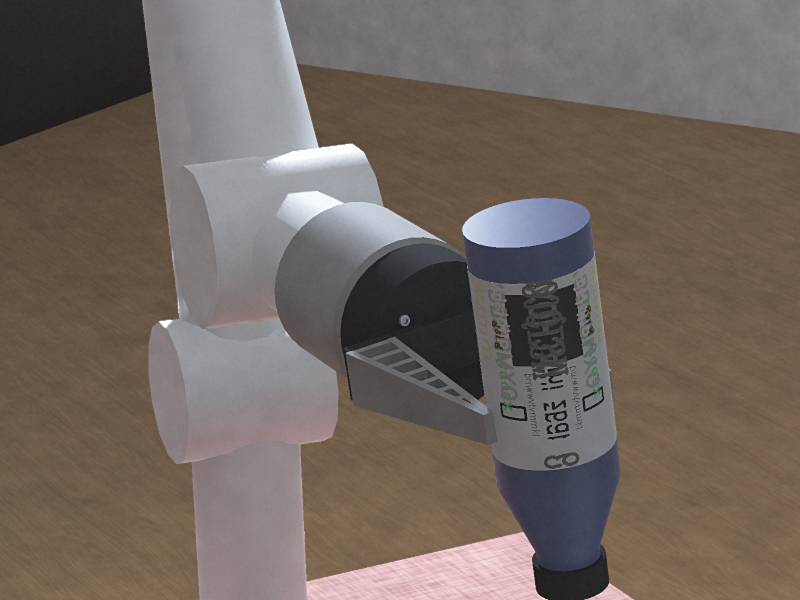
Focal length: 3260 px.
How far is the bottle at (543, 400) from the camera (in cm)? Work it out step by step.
Real size ≈ 4.9 cm
Opposite edges: (488, 407), (611, 392)
Size in pixels = √((611 − 488)² + (407 − 392)²) = 124 px
Depth = focal length × real size ÷ size in pixels = 3260 × 4.9 ÷ 124 = 128.8 cm
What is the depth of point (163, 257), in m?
4.784
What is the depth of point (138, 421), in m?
4.129
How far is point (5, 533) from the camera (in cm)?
378.7
